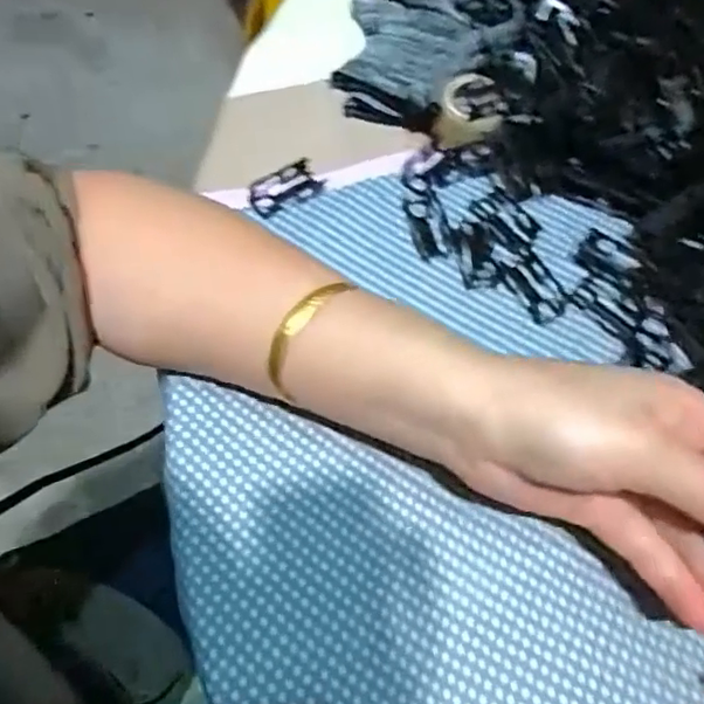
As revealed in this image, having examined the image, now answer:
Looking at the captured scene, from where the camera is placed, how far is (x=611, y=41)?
14.78 inches

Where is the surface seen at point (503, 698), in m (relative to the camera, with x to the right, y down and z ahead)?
(0.058, 0.132, 0.267)

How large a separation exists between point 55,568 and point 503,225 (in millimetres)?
388

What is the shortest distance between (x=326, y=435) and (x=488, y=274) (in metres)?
0.123

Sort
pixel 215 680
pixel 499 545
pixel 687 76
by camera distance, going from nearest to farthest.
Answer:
pixel 215 680
pixel 499 545
pixel 687 76

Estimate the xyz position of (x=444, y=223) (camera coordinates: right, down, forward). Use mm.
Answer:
(50, -69, 375)

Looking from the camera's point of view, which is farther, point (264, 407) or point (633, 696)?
point (264, 407)

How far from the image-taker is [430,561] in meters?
0.289

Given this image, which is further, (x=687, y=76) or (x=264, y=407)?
(x=687, y=76)

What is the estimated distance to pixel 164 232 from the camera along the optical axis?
0.300 metres

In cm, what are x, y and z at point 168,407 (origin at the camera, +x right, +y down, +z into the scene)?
(-8.4, 2.5, 31.9)

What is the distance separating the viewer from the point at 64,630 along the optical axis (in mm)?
455

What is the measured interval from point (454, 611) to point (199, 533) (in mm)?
108

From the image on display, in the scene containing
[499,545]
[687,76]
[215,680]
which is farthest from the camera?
[687,76]

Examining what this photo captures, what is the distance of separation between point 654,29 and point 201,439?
1.031 ft

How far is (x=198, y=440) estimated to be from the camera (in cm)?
31.0

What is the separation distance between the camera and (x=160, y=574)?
1.718ft

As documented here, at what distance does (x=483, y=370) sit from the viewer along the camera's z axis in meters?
0.238

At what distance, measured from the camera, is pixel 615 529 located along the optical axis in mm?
256

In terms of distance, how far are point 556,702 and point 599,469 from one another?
4.15 inches

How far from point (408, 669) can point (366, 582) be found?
0.036 m

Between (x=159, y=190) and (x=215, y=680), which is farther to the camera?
(x=159, y=190)

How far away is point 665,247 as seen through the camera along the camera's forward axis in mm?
348
